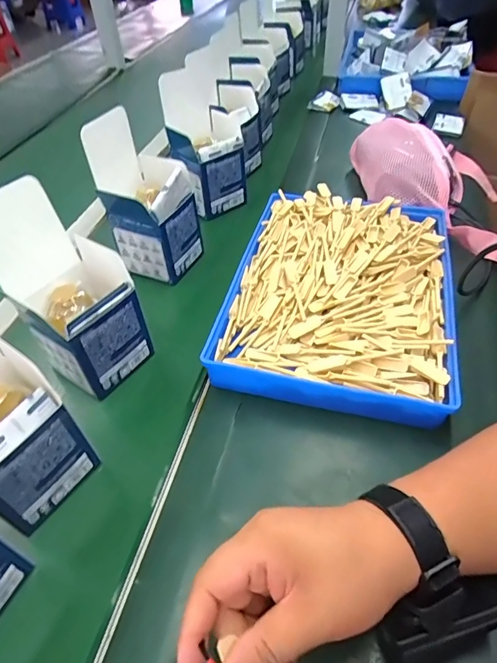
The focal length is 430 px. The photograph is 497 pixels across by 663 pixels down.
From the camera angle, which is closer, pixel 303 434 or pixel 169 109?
pixel 303 434

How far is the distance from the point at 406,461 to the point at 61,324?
0.337m

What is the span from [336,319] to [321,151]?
0.442 metres

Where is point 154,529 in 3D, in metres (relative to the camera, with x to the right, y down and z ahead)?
(-0.075, 0.159, 0.348)

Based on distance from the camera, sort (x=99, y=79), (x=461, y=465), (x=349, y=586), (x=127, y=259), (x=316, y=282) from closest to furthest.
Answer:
(x=349, y=586)
(x=461, y=465)
(x=316, y=282)
(x=127, y=259)
(x=99, y=79)

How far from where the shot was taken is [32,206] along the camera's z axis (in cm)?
39.7

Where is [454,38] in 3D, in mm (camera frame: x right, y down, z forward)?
(442, -629, 932)

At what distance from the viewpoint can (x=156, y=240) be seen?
0.512m

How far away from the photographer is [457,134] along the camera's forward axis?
790mm

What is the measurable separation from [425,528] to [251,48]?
0.927 metres

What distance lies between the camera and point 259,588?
0.249m

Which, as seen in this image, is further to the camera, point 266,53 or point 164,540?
point 266,53

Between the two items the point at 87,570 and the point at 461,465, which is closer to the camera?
the point at 461,465

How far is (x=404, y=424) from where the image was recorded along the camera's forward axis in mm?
396

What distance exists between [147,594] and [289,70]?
105.8cm

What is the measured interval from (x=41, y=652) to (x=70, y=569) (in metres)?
0.055

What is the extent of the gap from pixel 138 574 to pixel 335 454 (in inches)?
7.24

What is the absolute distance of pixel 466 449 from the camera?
30.9cm

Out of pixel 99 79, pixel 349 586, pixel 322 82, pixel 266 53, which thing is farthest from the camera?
pixel 99 79

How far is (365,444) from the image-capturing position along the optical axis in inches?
15.35

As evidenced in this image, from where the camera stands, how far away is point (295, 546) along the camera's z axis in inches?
9.50

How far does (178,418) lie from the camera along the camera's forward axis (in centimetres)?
50.1

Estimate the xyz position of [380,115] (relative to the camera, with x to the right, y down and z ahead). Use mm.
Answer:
(259, -423, 851)
